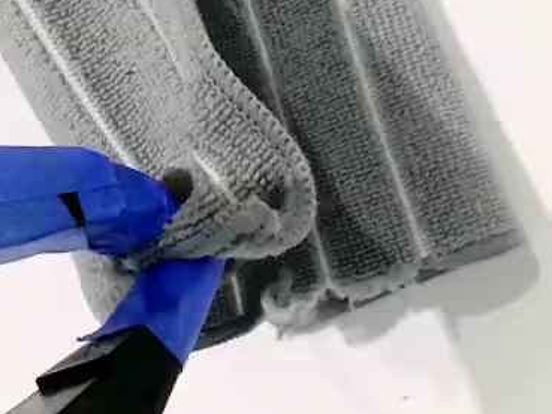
Q1. Which sits closer to the camera, pixel (437, 354) or pixel (437, 93), in this frame? Use a full sentence.
A1. Comparing how far pixel (437, 354) and pixel (437, 93) are from the camera, the nearer is pixel (437, 93).

Q2. is the camera less than 2.8 inches away from pixel (543, 109)
True or false?
A2. false

Q3. How far would I have to move to get from pixel (542, 220) to pixel (395, 374) in a straight line? Use a full sentence.
A3. distance from pixel (542, 220) to pixel (395, 374) is roughly 2.6 inches

Q4. Estimate how far from the lens pixel (395, 374) is. Use a full sentence.
A4. The distance between the lens and pixel (395, 374) is 8.3 inches.

Q5. Find out if pixel (542, 220) is farther than 3.5 inches from the camera
True or false?
A5. true

